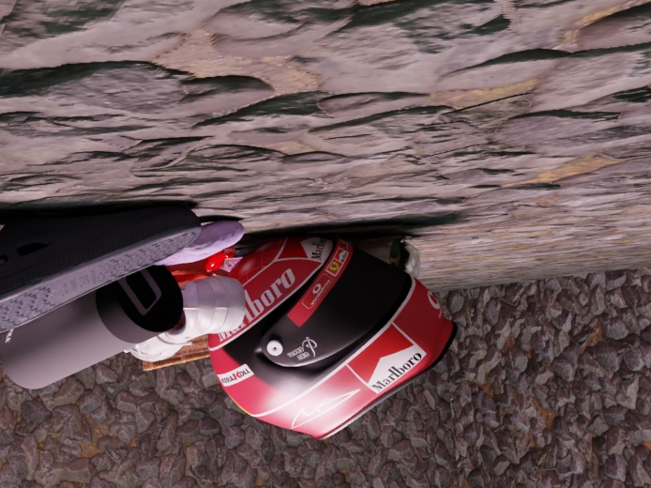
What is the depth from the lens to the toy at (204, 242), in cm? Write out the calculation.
Opposite edges: (157, 264), (242, 224)
Physical span across the view ≈ 9.5 cm
Apparent span = √((242 − 157)² + (264 − 224)²) = 94 px
Focal length ≈ 860 px
Depth = focal length × physical span ÷ apparent span = 860 × 9.5 ÷ 94 = 86.9 cm
